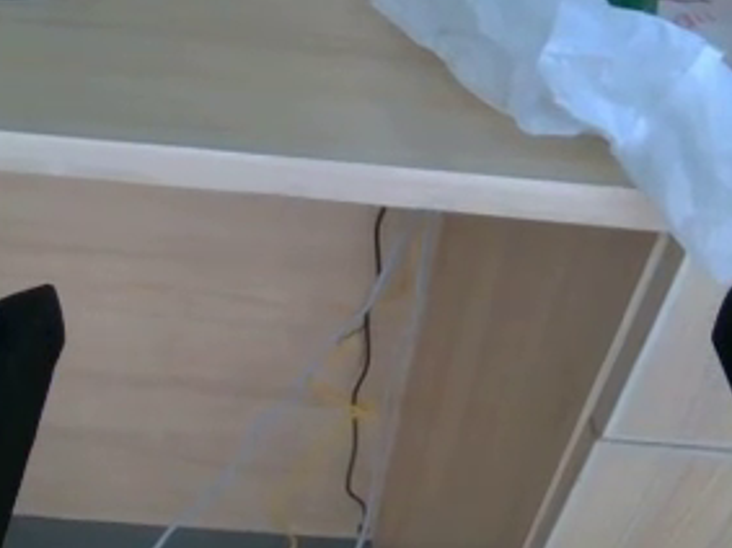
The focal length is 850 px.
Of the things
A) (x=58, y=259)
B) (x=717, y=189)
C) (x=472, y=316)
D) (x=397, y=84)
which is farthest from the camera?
(x=58, y=259)

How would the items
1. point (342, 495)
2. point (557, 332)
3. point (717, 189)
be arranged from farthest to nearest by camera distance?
point (342, 495) > point (557, 332) > point (717, 189)

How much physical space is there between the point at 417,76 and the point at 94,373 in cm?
73.9

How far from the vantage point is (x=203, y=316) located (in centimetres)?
96.8

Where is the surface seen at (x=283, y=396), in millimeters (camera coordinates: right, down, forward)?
(-103, 154, 1046)

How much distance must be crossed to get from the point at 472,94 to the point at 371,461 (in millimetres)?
784

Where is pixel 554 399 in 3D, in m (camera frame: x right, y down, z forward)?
(0.110, 0.074, 0.496)

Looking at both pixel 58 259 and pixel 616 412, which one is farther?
pixel 58 259

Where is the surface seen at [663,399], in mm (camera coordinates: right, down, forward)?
(146, 62, 419)

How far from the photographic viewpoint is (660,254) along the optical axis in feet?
1.281

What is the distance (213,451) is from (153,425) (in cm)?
8.8

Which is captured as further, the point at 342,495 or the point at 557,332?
the point at 342,495

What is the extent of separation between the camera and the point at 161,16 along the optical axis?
0.427 m

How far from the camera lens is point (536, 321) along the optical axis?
543mm

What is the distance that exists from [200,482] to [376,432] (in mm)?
263

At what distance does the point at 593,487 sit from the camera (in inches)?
18.15

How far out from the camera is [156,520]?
3.924ft

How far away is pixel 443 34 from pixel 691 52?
5.61 inches

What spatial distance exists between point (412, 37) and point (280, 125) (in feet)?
0.349

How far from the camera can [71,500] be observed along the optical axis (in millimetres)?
1163

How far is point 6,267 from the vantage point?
92.2 cm

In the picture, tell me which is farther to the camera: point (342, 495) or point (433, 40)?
point (342, 495)

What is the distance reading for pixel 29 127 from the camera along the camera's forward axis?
326 millimetres
